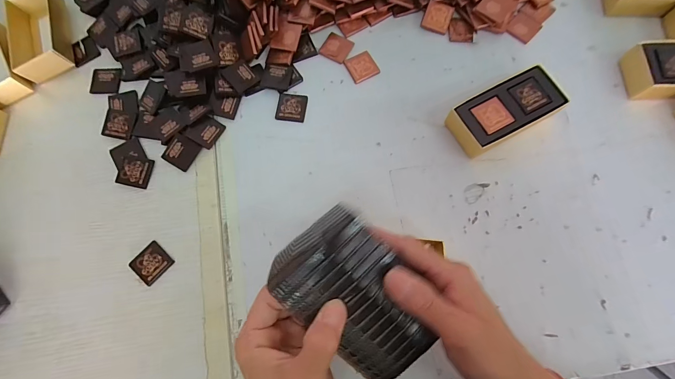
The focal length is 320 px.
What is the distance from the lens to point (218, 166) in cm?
36.8

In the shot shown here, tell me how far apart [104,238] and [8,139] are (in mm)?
184

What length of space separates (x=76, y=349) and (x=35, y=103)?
0.977 ft

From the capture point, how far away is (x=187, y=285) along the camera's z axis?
1.088 feet

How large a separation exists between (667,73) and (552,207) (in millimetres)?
196

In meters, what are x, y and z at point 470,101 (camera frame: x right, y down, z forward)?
(0.142, -0.095, 0.348)

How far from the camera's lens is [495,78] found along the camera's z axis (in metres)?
0.390

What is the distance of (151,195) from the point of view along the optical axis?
0.359 meters

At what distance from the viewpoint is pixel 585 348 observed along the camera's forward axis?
1.007 feet

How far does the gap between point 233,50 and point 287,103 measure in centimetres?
9.2

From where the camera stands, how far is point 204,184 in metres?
0.362

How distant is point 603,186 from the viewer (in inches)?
13.80

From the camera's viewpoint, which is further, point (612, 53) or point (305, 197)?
point (612, 53)

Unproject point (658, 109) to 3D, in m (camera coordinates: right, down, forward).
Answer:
(0.369, -0.092, 0.374)

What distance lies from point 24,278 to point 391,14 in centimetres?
52.0

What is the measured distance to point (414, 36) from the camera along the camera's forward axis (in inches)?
16.10

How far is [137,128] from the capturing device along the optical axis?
0.379m

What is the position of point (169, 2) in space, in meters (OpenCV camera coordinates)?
(-0.201, -0.224, 0.386)

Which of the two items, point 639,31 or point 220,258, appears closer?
point 220,258

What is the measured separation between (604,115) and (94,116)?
0.593m

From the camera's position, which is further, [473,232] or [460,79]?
[460,79]
